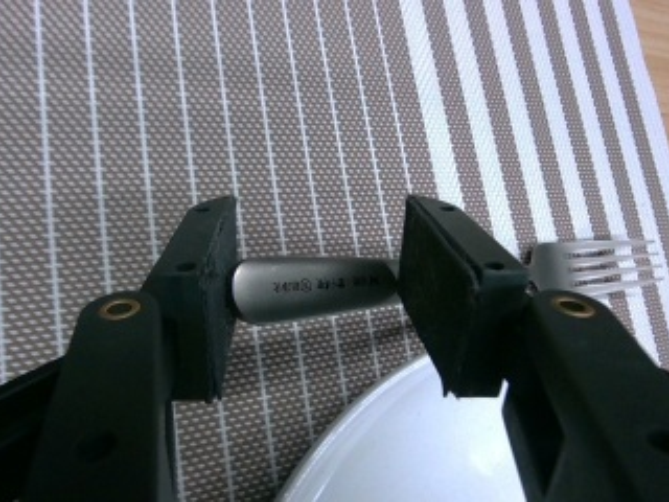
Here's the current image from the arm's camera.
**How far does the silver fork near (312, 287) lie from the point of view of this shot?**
4.2 inches.

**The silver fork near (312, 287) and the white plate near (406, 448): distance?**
2.6 inches.

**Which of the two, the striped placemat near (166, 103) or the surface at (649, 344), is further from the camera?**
The surface at (649, 344).

